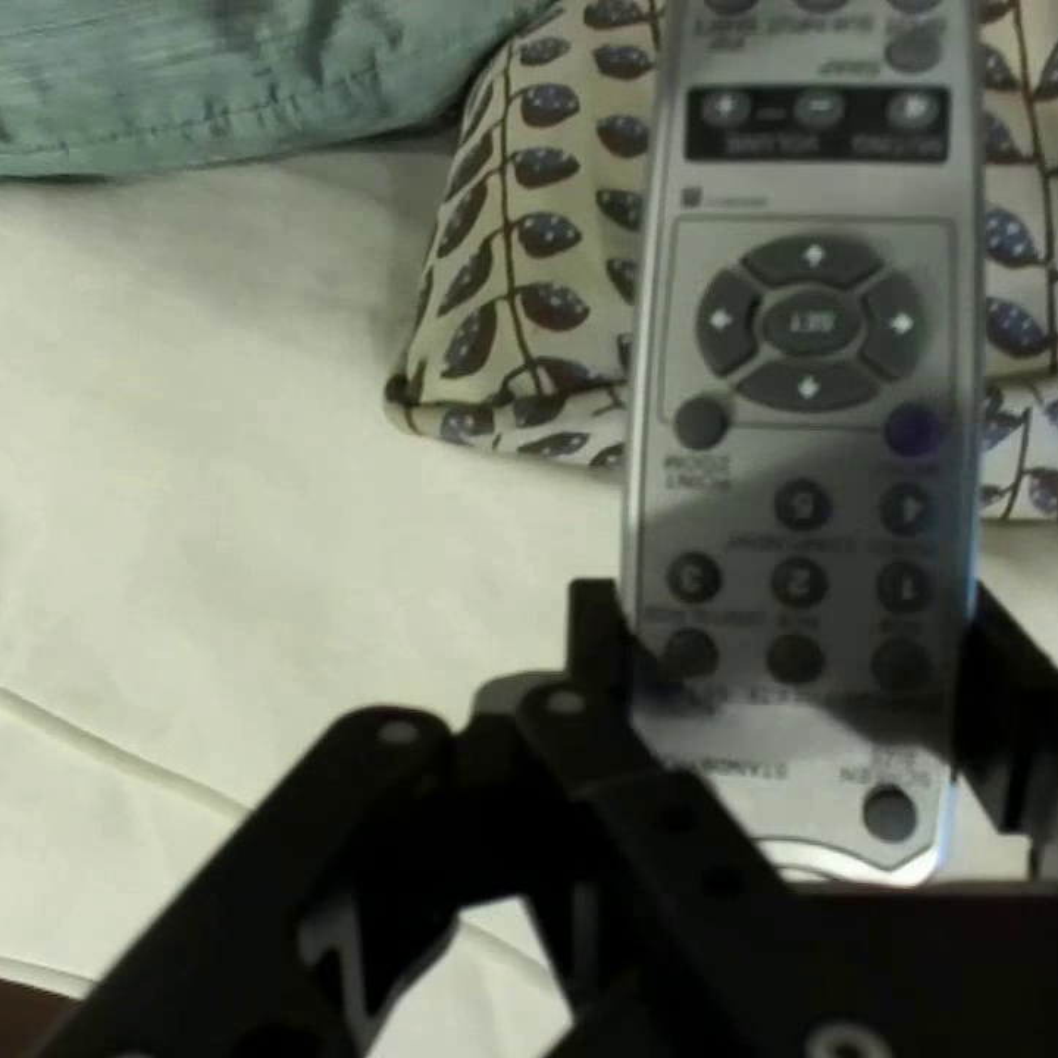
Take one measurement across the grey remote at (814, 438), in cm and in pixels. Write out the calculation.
Actual span ≈ 4.7 cm
Endpoints: (630, 433), (974, 443)
Span in pixels = √((974 - 630)² + (443 - 433)²) = 344 px
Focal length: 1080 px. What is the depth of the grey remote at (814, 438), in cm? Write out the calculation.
Depth = focal length · actual span / span in pixels = 1080 · 4.7 / 344 = 14.8 cm
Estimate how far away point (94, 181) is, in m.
0.332
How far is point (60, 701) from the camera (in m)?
0.324
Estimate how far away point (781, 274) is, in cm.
15.2
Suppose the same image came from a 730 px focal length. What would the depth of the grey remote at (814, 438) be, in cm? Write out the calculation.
Depth = focal length · actual span / span in pixels = 730 · 4.7 / 344 = 10.0 cm
